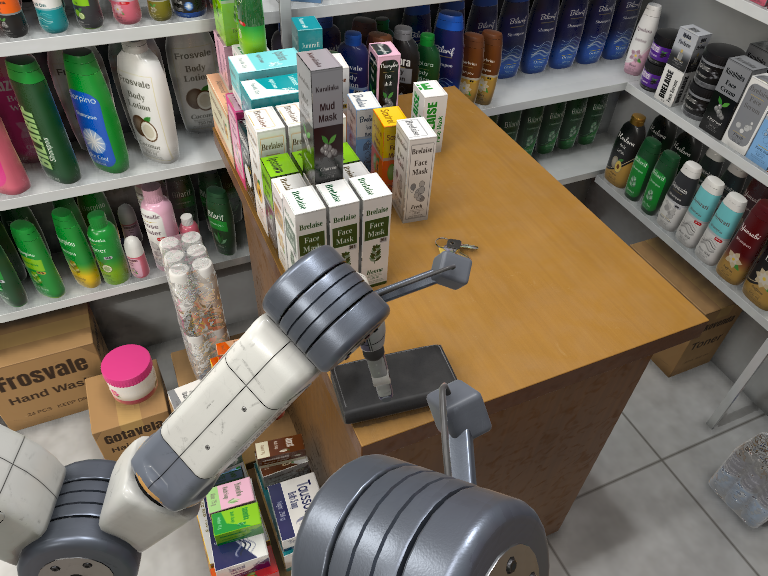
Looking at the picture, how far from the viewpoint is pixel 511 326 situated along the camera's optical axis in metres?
0.877

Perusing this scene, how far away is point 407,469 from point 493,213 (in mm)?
879

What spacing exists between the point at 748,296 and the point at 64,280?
1604 mm

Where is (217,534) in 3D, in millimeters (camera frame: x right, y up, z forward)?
(-280, -414, 1040)

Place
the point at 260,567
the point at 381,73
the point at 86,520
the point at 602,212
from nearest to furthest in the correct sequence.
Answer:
1. the point at 86,520
2. the point at 260,567
3. the point at 381,73
4. the point at 602,212

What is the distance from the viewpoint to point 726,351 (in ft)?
5.859

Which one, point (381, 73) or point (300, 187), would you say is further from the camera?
point (381, 73)

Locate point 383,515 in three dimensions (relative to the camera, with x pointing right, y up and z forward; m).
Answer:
(0.000, -0.076, 0.206)

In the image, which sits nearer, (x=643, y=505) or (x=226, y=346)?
(x=226, y=346)

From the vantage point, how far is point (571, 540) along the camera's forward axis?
4.715 ft

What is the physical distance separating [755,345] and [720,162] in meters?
0.509

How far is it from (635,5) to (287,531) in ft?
5.070

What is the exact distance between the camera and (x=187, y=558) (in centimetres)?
137.1

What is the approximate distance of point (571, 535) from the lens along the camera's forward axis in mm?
1446

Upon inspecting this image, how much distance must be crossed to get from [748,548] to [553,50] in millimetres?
1317

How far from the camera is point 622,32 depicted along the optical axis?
1682 millimetres

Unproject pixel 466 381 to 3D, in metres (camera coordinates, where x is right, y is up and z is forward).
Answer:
(0.107, -0.122, 0.804)

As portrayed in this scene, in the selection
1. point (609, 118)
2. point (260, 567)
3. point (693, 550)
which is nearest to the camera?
point (260, 567)

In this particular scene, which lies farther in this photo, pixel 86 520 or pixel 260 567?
pixel 260 567

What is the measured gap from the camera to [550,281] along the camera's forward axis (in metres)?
0.948

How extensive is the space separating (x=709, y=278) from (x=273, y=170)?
120.4cm

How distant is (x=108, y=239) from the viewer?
1.323 m

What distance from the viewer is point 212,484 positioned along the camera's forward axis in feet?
1.739
